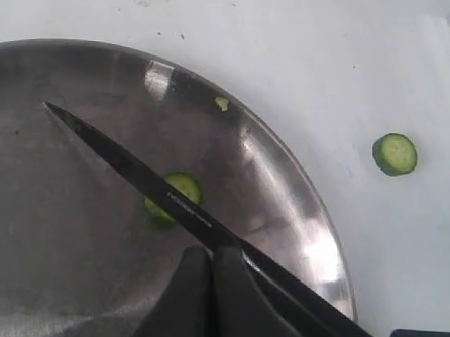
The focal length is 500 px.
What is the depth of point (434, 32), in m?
0.393
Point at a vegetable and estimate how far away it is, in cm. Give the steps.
Pixel: (392, 151)
Opposite edges: (385, 135), (404, 174)
Span in the image = √((404 − 385)² + (174 − 135)²) = 43 px
True span ≈ 2.7 cm
Distance from the camera = focal length × true span / span in the image = 500 × 2.7 / 43 = 31.4 cm
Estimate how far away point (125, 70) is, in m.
0.264
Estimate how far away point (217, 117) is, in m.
0.277
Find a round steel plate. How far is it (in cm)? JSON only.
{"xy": [42, 260], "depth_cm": 22.1}
